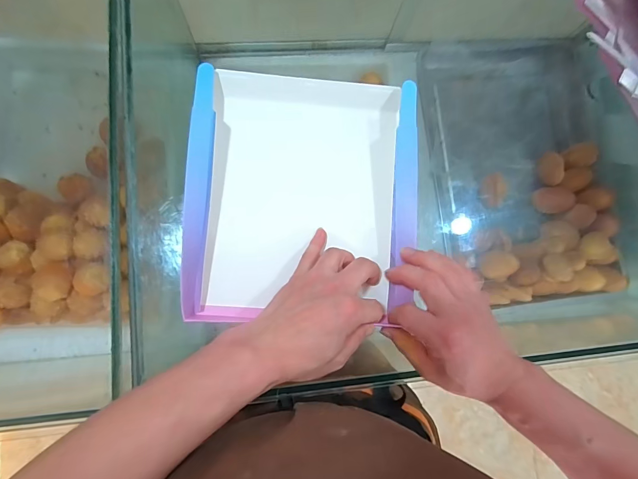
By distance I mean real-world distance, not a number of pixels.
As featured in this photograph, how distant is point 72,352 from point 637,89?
94.6 cm

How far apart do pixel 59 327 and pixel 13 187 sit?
0.924ft

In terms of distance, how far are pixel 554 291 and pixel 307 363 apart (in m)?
0.642

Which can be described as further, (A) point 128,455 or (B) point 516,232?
(B) point 516,232

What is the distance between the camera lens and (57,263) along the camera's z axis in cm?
54.9

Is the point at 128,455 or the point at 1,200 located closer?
the point at 128,455

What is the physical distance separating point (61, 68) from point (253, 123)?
2.091 ft

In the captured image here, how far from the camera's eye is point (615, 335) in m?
0.700

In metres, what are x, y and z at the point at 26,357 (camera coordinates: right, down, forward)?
(-0.551, 0.222, 0.644)

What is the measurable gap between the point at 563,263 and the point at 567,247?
47 mm

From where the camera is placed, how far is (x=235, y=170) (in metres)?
0.389

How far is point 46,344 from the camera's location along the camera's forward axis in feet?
2.145

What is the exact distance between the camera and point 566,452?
0.287 m

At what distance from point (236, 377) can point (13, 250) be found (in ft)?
1.917

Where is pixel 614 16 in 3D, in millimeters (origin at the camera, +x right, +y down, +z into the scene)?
(319, -240, 369)

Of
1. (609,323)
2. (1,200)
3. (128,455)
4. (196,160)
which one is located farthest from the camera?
(609,323)

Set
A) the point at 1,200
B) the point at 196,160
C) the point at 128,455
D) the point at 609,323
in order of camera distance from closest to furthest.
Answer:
the point at 128,455 → the point at 196,160 → the point at 1,200 → the point at 609,323

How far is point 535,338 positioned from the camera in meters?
0.694

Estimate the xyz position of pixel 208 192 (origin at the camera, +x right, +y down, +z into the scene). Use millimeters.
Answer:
(-117, -49, 361)

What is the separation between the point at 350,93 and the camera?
40.6 cm

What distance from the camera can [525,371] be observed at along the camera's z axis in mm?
316

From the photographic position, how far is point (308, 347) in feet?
0.927

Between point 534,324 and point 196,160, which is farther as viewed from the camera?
point 534,324
